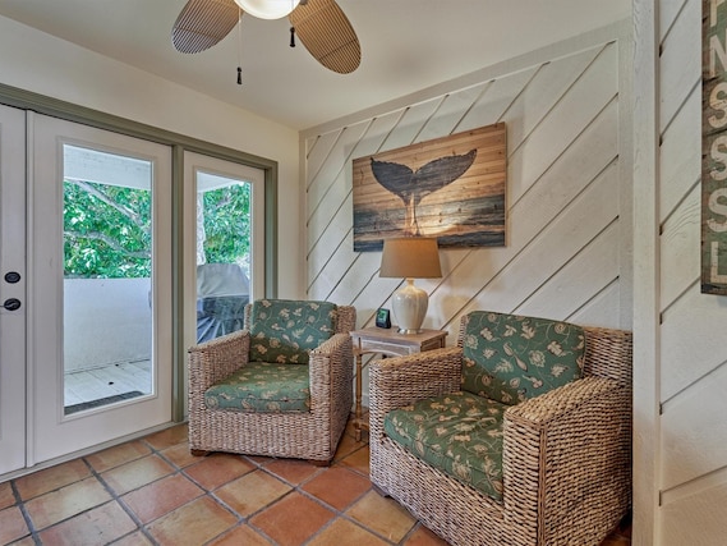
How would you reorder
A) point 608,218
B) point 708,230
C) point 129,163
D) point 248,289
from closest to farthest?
point 708,230
point 608,218
point 129,163
point 248,289

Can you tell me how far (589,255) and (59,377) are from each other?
3.05 meters

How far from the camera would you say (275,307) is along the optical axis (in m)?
2.64

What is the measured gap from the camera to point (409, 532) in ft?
4.96

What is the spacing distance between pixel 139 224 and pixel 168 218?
0.18 m

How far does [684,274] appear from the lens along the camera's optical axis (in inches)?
48.1

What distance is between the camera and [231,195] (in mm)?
2943

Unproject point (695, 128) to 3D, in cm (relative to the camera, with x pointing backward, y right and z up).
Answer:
(-118, 108, 47)

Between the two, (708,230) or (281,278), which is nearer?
(708,230)

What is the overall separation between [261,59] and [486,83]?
1417 mm

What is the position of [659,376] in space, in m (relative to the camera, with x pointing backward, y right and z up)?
(-1.28, 1.05, -0.37)

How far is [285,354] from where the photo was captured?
2514mm

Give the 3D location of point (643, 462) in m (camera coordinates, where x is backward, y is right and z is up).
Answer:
(-1.33, 1.02, -0.69)

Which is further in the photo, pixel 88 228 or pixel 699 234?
pixel 88 228

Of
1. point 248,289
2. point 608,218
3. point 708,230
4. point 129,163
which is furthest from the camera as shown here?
point 248,289

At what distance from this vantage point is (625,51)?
185 centimetres

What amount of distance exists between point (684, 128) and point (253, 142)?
272cm

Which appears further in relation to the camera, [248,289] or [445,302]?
[248,289]

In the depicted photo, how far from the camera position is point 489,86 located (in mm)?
2290

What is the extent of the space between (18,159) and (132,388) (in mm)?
1485

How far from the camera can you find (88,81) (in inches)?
82.4

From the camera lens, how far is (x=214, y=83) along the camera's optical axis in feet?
8.13

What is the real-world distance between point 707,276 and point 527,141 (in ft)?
4.27
